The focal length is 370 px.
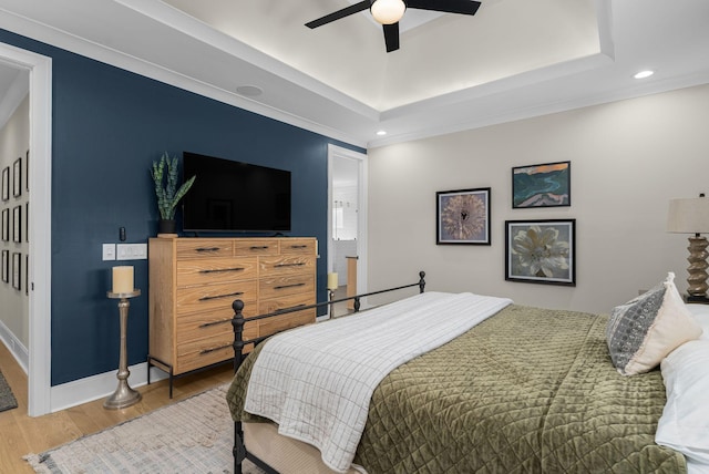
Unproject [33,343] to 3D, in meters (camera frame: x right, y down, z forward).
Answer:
(-2.11, 0.70, 2.43)

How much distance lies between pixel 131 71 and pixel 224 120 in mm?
846

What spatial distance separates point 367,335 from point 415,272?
3184mm

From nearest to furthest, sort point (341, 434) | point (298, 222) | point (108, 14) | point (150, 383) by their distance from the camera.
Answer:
point (341, 434) → point (108, 14) → point (150, 383) → point (298, 222)

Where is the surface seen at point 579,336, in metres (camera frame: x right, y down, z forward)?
(1.17, 0.52, 1.92)

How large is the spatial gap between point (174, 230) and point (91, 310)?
798mm

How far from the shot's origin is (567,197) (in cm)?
373

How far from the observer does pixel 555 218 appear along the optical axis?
12.4ft

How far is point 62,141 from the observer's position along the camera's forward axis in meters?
2.53

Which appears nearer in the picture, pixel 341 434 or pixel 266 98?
pixel 341 434

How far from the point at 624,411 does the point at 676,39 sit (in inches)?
111

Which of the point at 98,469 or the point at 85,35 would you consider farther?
the point at 85,35

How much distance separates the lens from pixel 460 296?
271 centimetres

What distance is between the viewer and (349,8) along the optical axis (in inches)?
89.9

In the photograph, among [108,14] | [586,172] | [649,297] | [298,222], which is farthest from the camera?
[298,222]

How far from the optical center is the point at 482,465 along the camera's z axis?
1092 millimetres

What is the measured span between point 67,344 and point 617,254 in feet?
15.2

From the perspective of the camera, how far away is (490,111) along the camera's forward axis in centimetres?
402

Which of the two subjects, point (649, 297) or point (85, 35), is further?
point (85, 35)

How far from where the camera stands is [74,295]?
2.59 m

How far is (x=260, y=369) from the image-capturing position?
163cm

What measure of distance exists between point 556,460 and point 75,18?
3.33 metres

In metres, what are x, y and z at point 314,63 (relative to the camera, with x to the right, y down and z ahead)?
(-0.38, -1.63, 3.46)
